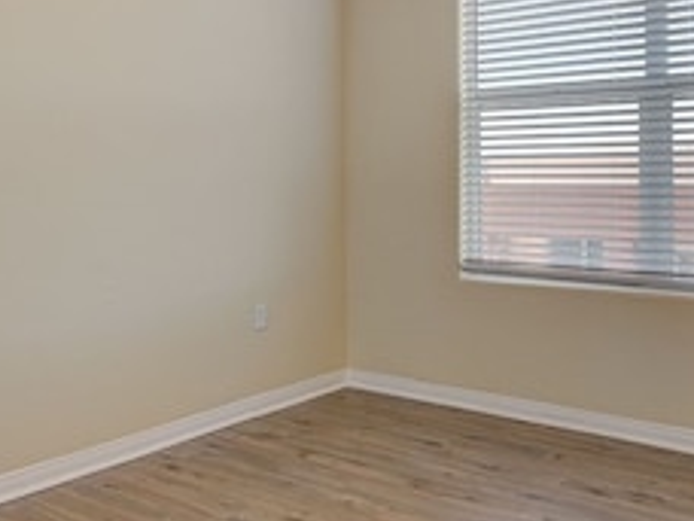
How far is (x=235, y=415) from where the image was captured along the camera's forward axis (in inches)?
142

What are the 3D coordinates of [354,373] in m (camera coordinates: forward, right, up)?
(4.20, 0.03, -0.54)

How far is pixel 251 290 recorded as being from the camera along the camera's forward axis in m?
3.65

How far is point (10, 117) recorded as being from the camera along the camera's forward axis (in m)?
2.64

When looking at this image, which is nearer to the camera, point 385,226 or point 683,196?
point 683,196

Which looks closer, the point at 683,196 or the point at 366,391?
the point at 683,196

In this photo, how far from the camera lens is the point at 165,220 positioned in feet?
10.6

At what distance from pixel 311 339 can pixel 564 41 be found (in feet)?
5.89

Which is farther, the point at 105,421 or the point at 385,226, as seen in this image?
the point at 385,226

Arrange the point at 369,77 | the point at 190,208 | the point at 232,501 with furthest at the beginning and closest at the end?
the point at 369,77 > the point at 190,208 > the point at 232,501

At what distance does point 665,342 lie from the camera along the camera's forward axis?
3.26m

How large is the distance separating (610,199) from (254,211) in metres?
1.51

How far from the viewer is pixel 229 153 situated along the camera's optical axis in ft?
11.4

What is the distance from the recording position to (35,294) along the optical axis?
2.78 meters

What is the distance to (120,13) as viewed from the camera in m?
2.95

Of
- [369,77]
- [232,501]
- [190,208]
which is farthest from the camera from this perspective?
[369,77]

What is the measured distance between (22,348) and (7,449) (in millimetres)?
328

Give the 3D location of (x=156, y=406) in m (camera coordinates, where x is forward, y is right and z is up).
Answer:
(3.26, -0.75, -0.56)

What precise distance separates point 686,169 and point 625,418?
1015 mm

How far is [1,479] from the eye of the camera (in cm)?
274

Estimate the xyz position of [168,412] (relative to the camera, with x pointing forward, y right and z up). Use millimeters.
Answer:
(3313, -714, -589)

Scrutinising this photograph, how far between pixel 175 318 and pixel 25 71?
1140 millimetres

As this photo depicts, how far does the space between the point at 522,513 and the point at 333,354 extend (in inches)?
63.6
